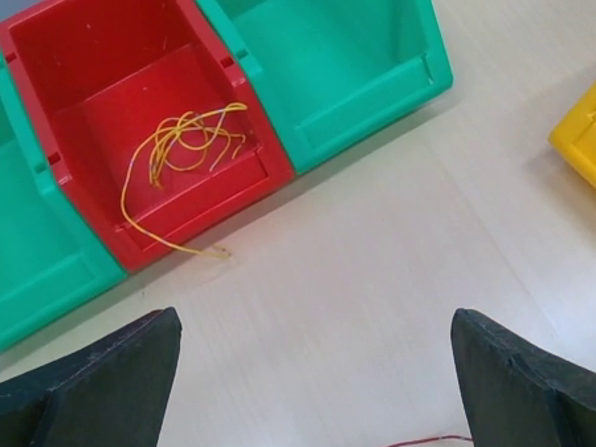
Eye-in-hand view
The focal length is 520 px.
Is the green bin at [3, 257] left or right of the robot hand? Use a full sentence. With the gripper as reference, the green bin at [3, 257] sits to the left.
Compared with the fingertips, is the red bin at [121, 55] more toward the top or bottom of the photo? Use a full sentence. The red bin at [121, 55] is closer to the top edge than the fingertips.
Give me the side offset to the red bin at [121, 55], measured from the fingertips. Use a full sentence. With respect to the gripper tips, the lateral displacement of the red bin at [121, 55] is 153 millimetres left.
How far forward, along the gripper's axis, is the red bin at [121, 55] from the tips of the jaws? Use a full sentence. The axial distance from the jaws to the red bin at [121, 55] is 280 millimetres.
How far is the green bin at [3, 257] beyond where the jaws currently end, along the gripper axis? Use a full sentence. The axial distance from the jaws to the green bin at [3, 257] is 147 millimetres.
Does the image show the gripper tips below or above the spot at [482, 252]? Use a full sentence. The gripper tips appear below the spot at [482, 252] in the image.
